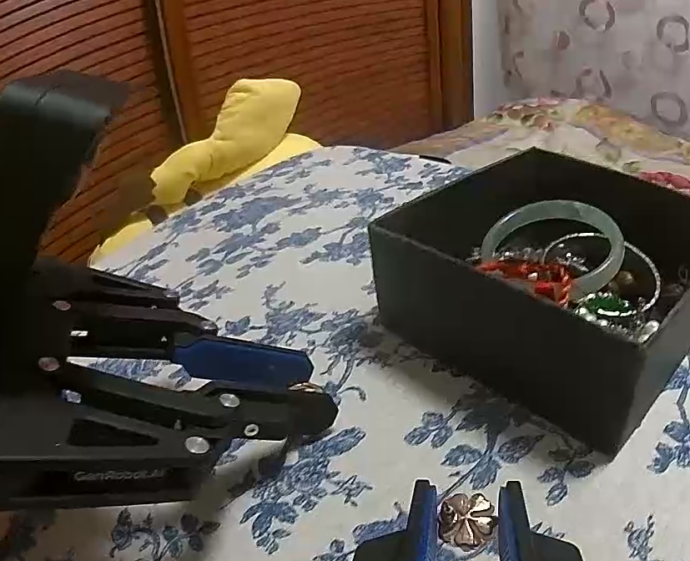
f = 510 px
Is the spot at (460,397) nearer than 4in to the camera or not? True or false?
False
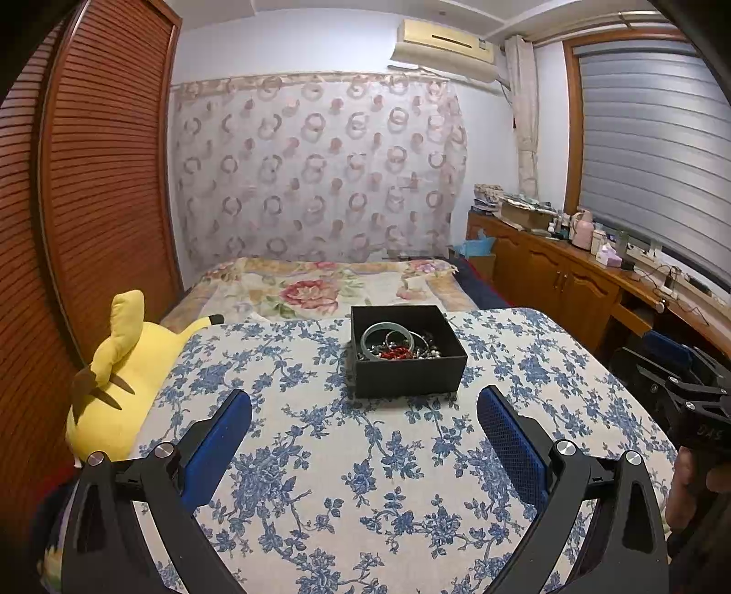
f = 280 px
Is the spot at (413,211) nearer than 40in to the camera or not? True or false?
False
